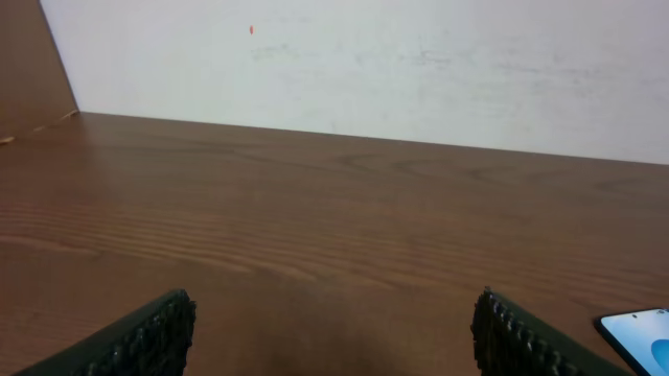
- distance from fingertips to the phone at column 635, row 330 (centimeters)? A rough figure will do.
- Roughly 32 cm
